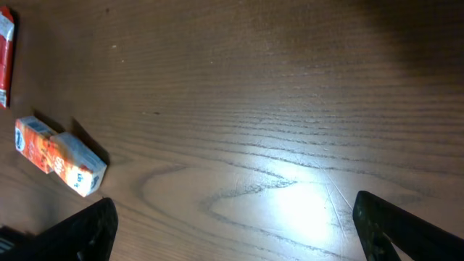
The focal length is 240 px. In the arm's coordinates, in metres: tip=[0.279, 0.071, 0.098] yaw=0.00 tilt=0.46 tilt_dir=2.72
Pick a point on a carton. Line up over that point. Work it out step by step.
Carton: at (61, 155)
Going straight down, the gripper lands at: (286, 142)
Error right in the picture ≈ -0.260 m
Error up in the picture ≈ -0.044 m
Picture right, in the arm's axes = (cos(yaw), sin(yaw)) = (cos(0.00), sin(0.00)) = (1.000, 0.000)
Picture up, in the arm's axes = (-sin(yaw), cos(yaw)) = (0.000, 1.000)
Move = error right × picture right + error up × picture up = -0.260 × (1.000, 0.000) + (-0.044) × (0.000, 1.000) = (-0.260, -0.044) m
Target = tip + move = (0.279, 0.071) + (-0.260, -0.044) = (0.019, 0.027) m
Distance to move = √((-0.260)² + (-0.044)²) = 0.264 m
Already lined up (within 0.02 m)? 0.264 ≥ 0.02, so no
